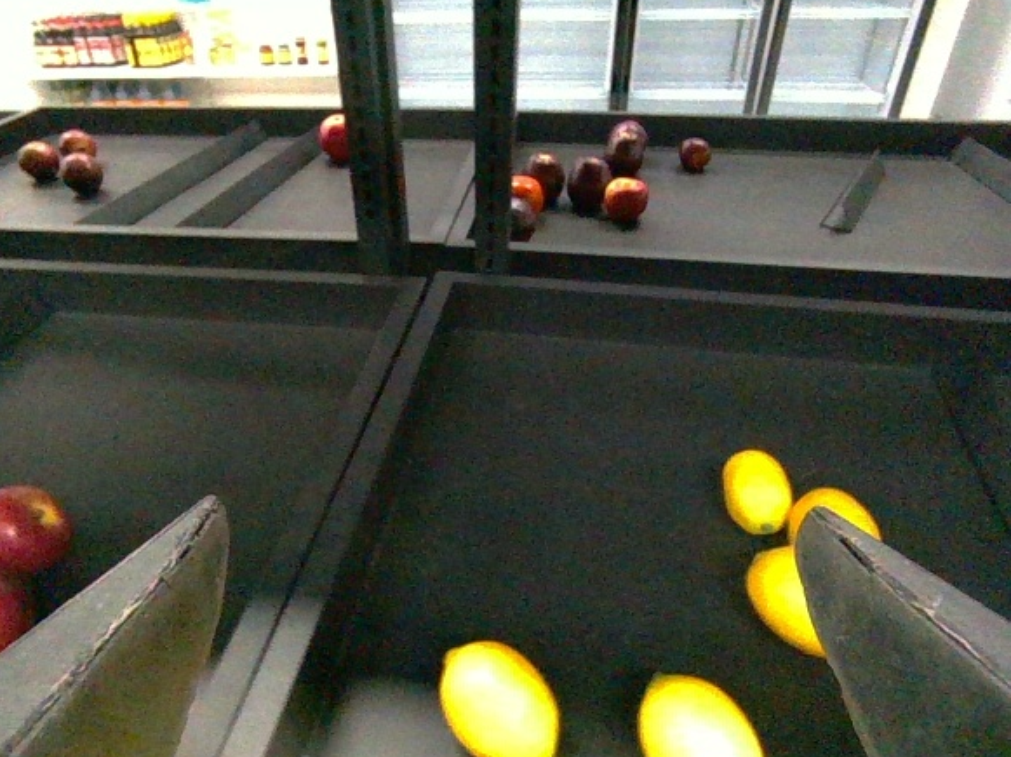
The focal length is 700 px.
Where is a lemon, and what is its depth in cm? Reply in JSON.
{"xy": [498, 702], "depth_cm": 43.6}
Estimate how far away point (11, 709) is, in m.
0.062
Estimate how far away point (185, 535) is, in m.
0.087
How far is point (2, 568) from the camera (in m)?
0.563
